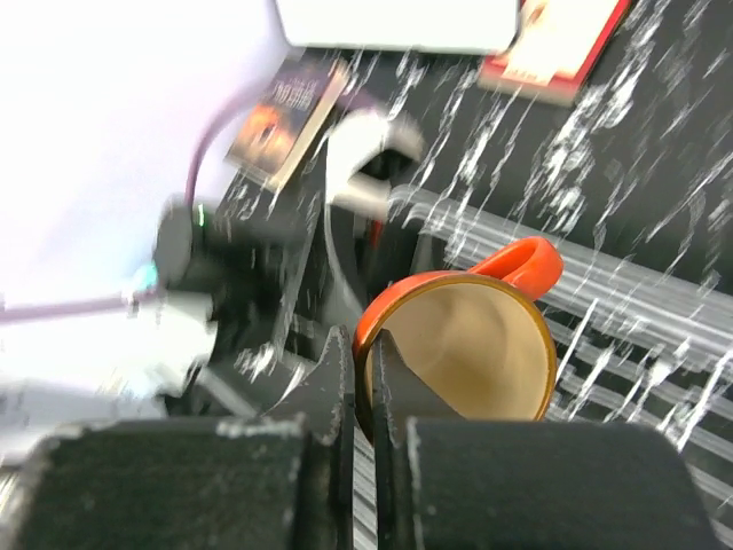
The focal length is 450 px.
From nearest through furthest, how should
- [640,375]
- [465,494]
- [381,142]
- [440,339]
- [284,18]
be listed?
[465,494] < [440,339] < [381,142] < [640,375] < [284,18]

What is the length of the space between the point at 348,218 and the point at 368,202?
0.033 meters

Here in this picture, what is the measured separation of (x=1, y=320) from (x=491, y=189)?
0.488m

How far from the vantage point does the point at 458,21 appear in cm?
56.8

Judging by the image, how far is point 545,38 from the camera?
54.8cm

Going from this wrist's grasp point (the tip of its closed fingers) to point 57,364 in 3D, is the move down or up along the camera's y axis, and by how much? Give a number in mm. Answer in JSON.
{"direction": "down", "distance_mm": 40}

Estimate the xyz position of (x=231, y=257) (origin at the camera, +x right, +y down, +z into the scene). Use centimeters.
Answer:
(-9.8, -1.6, 31.5)

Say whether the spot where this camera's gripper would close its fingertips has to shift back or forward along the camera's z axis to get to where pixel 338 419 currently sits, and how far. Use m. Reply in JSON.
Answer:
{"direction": "back", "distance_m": 0.074}

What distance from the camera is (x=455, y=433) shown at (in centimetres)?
3.3

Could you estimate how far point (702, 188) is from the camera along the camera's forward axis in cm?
43.9

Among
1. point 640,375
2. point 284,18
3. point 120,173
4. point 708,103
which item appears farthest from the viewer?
point 284,18

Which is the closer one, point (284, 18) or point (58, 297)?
point (58, 297)

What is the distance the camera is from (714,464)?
0.379 m

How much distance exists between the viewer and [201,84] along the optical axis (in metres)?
0.712

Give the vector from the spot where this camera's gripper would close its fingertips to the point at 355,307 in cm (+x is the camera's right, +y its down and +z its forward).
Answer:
(-0.7, -0.4, 9.9)

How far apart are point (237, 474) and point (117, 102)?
0.748m

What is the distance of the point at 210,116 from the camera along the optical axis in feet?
2.445

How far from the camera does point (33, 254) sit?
0.636 m

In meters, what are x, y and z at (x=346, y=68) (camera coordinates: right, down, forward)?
(-0.040, -0.342, 0.721)

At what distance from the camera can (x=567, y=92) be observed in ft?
1.703

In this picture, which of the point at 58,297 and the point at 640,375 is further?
the point at 58,297

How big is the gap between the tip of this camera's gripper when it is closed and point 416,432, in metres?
0.115

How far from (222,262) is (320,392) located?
0.241 m

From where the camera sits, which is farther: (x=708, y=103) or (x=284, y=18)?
(x=284, y=18)

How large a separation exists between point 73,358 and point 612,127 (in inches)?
22.10

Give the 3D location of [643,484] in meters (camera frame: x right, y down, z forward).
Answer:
(0.019, 0.014, 0.030)

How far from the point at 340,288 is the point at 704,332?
360 millimetres
